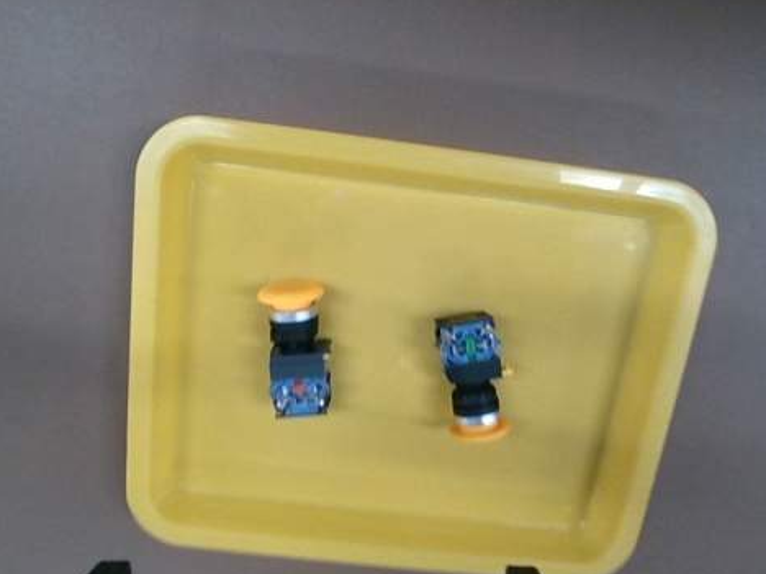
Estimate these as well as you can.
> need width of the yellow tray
0.33 metres
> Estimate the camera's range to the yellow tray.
0.40 metres
